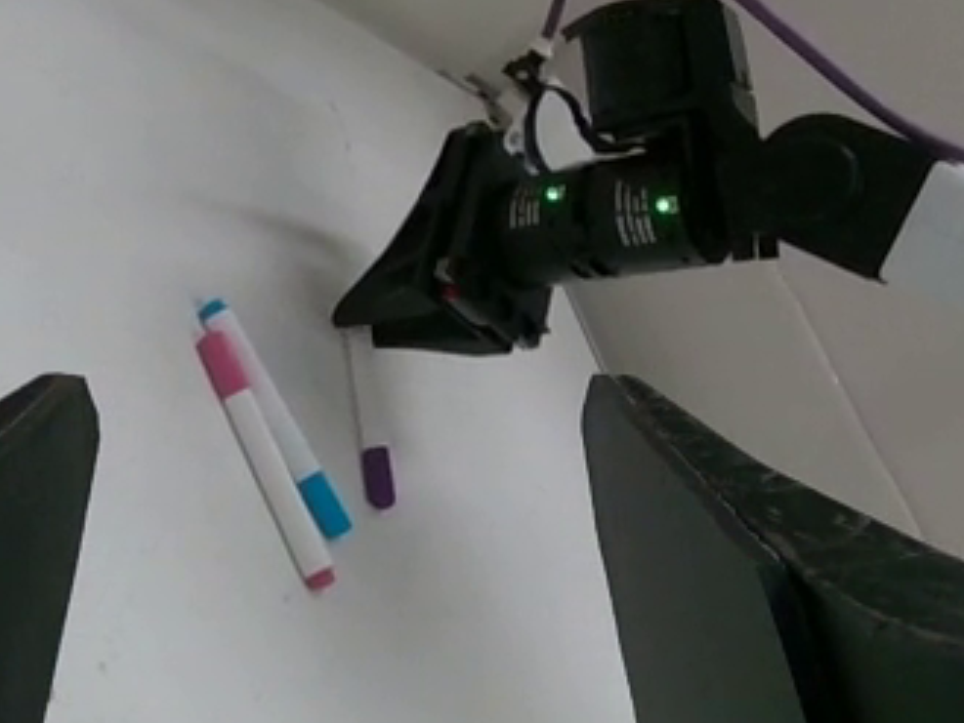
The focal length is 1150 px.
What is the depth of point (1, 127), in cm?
48.7
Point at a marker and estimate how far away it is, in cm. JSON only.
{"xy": [218, 355], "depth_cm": 51.1}
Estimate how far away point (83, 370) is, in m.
0.449
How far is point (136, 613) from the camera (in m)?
0.407
